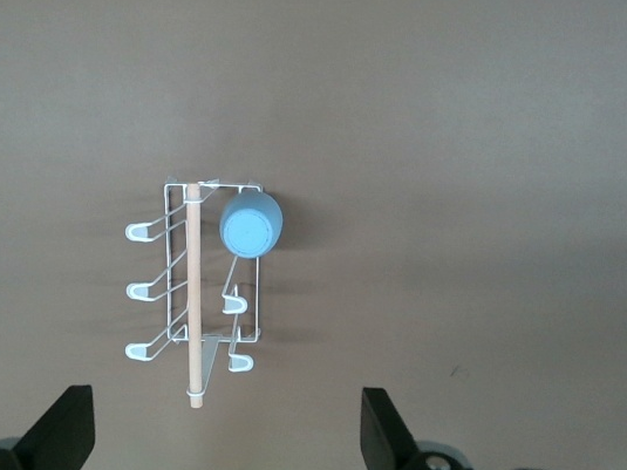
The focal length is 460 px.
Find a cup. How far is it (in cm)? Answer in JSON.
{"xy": [250, 225], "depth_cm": 48.0}
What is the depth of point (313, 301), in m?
0.66
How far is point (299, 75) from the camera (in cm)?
60.2
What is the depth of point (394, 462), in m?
0.12
